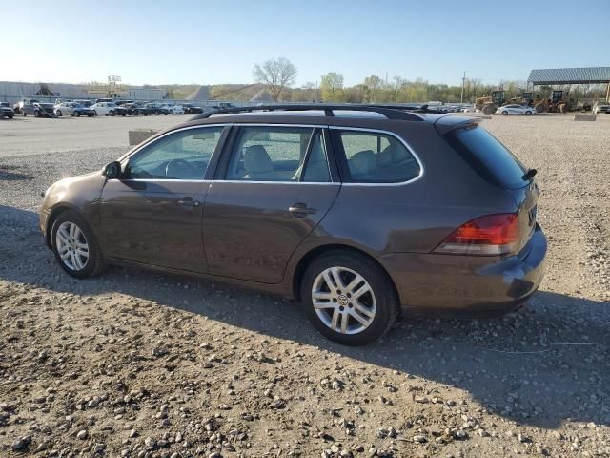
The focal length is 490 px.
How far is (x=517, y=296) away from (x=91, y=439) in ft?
9.22

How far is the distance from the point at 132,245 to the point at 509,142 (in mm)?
21656

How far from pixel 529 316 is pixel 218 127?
317cm

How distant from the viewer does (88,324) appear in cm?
415

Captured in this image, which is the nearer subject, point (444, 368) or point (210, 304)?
point (444, 368)

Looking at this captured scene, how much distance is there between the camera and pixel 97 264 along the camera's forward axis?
5.00 m

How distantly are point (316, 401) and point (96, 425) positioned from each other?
1328 millimetres

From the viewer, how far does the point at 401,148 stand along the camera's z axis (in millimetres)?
3578

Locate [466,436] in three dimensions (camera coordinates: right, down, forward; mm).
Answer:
(931, 1194, 2834)

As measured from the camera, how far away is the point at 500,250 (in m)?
3.29

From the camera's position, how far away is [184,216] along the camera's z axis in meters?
4.28

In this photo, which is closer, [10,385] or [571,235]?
[10,385]

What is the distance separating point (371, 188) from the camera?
11.6ft

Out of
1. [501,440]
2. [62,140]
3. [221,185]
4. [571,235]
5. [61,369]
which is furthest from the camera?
[62,140]

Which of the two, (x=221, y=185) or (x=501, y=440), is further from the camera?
(x=221, y=185)

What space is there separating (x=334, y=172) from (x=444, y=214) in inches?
35.4

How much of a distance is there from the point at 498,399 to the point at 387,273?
108 cm

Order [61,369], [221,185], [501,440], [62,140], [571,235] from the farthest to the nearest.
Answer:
[62,140]
[571,235]
[221,185]
[61,369]
[501,440]

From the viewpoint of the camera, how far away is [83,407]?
3.05 m

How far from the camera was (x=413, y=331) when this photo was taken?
13.3 feet

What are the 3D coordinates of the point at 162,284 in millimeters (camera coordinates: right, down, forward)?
(-1449, 567, 5004)

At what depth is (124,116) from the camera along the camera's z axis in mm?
58000

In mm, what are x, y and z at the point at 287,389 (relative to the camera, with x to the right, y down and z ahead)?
(-117, 1069, 3275)
